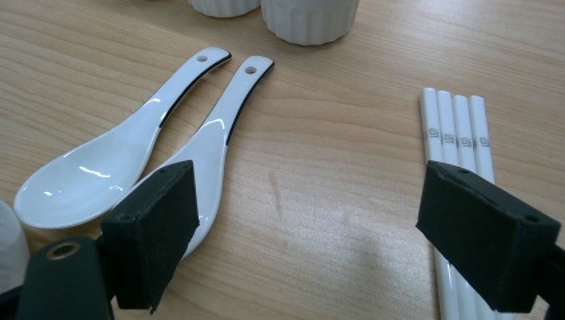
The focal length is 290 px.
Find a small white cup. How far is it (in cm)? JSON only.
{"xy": [308, 23], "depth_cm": 16.7}
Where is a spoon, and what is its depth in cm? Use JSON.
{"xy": [79, 184], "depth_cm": 13.2}
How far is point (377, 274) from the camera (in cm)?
12.3
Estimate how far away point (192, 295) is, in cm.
12.2
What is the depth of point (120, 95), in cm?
17.4
